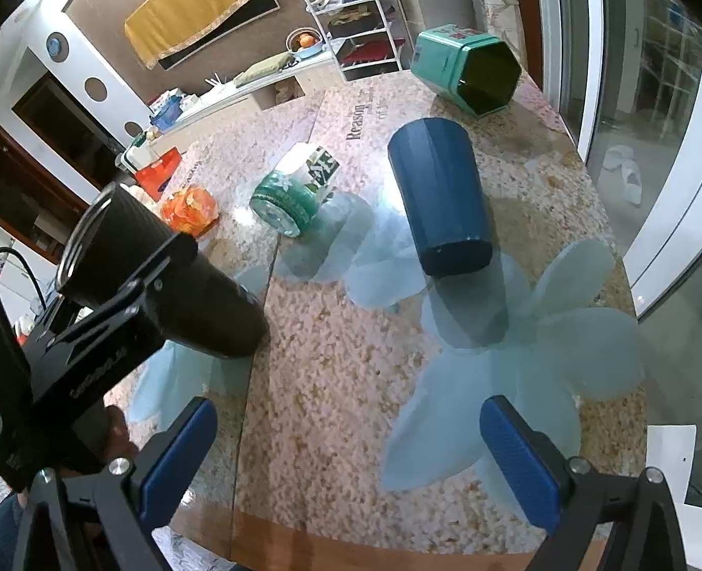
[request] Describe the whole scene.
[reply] A speckled table decorated with large pale flower shapes holds several containers and a crumpled orange item, while gripper parts reach in from the left and bottom edges. Behind it are a cluttered counter, a white shelf rack and a wall with round decorations. A glass door with a white frame is on the right.
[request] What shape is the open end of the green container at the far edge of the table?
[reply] Its open end is a hexagon.
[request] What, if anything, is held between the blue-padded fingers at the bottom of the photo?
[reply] Nothing is held between them; the blue-padded fingers are open and empty.
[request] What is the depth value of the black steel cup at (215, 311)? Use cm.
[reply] approx. 19.3 centimetres
